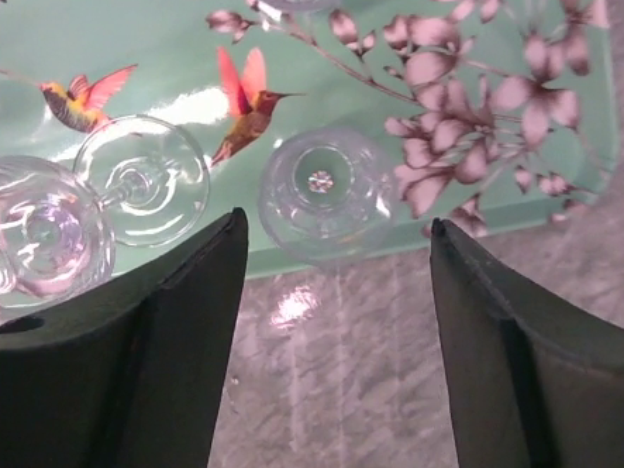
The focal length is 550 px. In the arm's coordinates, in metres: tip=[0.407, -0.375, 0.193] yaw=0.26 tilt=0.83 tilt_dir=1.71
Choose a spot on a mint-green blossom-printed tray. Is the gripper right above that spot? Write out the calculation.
Mint-green blossom-printed tray: at (464, 54)
Spot straight below the gripper: (313, 174)
Gap right in the image: about 0.086 m
Gap up in the image: about 0.070 m
Image right, in the arm's axes = (cos(yaw), sin(yaw)) = (cos(0.26), sin(0.26)) = (0.966, 0.257)
Image up, in the arm's axes = (-sin(yaw), cos(yaw)) = (-0.257, 0.966)
Move = gap right * image right + gap up * image up = 0.086 * (0.966, 0.257) + 0.070 * (-0.257, 0.966) = (0.065, 0.090) m
Goal = tip + move = (0.407, -0.375) + (0.065, 0.090) = (0.472, -0.285) m
Distance to move = sqrt(0.065^2 + 0.090^2) = 0.111 m
Lined up (within 0.02 m)? 0.111 >= 0.02, so no
